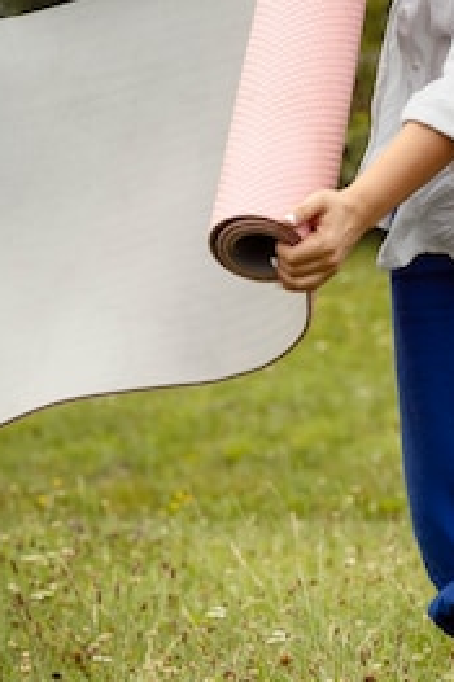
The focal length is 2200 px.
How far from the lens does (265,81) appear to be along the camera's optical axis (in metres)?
2.97

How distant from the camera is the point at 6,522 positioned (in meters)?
7.69

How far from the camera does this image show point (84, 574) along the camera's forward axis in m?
5.68

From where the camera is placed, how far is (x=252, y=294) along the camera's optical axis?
10.8ft

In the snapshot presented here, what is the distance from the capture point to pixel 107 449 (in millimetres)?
9719

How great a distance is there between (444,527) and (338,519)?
4355 mm

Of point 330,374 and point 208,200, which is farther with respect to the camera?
point 330,374

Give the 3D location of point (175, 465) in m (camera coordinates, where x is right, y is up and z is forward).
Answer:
(-0.22, -0.52, 9.25)

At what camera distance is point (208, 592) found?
5.35 m

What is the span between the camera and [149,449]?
9.65 meters

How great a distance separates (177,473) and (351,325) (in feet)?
9.46

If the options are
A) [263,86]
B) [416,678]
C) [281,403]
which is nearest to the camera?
[263,86]

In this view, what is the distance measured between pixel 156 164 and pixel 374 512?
451cm

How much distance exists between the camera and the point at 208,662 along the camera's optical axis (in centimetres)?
445

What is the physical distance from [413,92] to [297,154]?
1.38 ft

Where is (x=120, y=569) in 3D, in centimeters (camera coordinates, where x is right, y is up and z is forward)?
(-28, -60, 583)

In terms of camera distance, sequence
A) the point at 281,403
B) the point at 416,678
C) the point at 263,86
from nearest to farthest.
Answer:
the point at 263,86
the point at 416,678
the point at 281,403

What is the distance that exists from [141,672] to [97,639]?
285 mm

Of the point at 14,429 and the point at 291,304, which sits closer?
the point at 291,304

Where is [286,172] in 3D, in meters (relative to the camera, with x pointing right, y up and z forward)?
(0.08, 0.22, 2.83)

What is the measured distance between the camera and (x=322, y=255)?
2783mm

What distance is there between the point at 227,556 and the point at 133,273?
2810 mm
